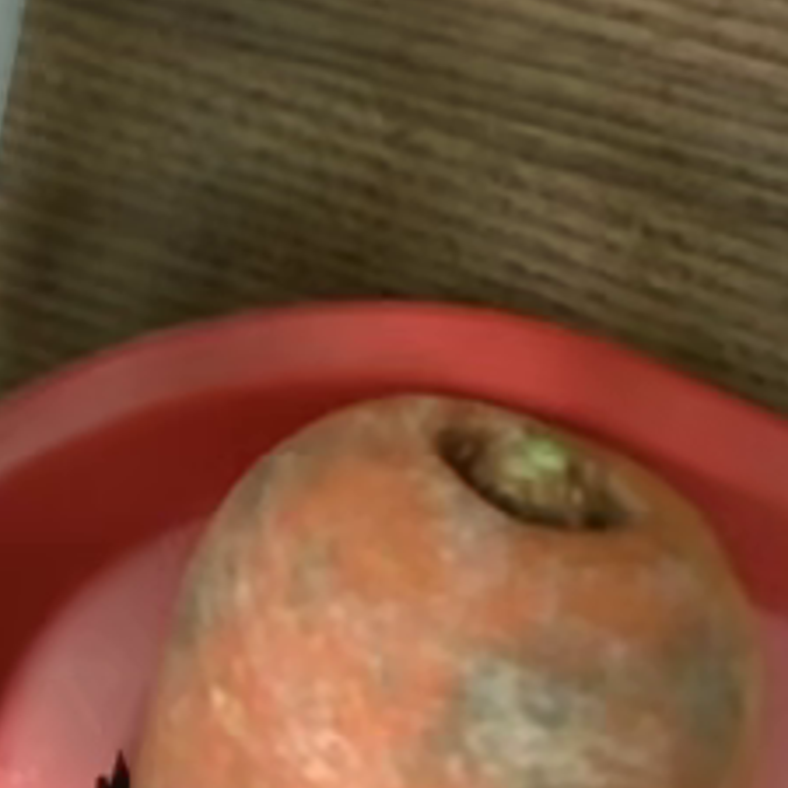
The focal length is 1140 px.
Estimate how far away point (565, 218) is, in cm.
9.2
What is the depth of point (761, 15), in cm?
8.7
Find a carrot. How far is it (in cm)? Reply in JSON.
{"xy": [446, 737], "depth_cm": 6.1}
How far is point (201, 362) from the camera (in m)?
0.077
